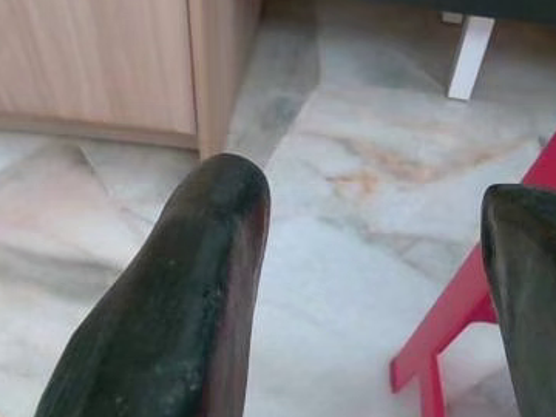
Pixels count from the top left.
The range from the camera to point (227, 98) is 36.2 inches.
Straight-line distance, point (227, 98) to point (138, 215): 8.3 inches.
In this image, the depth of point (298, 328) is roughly 30.0 inches.
